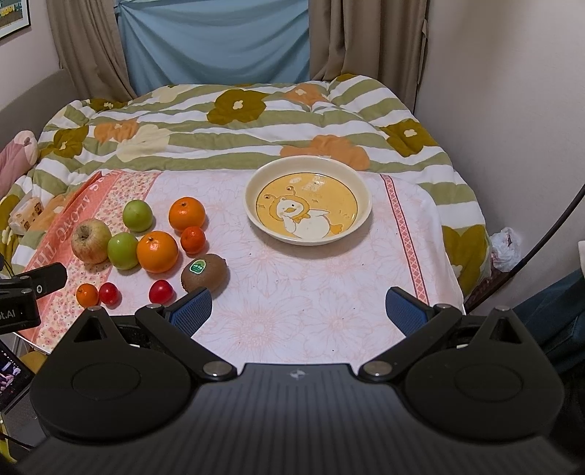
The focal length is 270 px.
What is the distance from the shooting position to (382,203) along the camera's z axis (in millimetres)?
450

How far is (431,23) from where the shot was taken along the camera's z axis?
0.99 meters

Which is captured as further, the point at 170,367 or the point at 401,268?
the point at 401,268

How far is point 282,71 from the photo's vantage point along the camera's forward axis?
1.44m

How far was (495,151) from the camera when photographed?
31.48 inches

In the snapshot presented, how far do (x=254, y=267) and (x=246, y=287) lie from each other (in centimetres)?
3.3

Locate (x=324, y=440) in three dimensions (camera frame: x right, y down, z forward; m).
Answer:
(0.005, 0.038, 0.037)

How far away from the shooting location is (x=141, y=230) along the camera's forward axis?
1.299 ft

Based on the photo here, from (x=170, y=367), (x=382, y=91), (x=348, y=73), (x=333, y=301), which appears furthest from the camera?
(x=348, y=73)

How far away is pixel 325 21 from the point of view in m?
1.04

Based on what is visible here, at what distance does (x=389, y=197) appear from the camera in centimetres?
46.0

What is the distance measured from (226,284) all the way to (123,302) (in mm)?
158

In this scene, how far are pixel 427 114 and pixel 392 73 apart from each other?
0.30 metres

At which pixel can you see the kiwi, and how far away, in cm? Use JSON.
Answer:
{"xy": [204, 272], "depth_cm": 31.6}

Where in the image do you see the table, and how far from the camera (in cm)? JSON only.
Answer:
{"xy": [329, 311], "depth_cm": 32.2}

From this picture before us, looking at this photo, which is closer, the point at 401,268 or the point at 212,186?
the point at 401,268

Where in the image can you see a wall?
(530,146)

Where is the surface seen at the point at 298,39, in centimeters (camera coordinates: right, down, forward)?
(1.3, -107.1, 129.6)

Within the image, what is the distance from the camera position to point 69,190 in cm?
77.8

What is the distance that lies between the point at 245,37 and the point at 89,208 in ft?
4.40
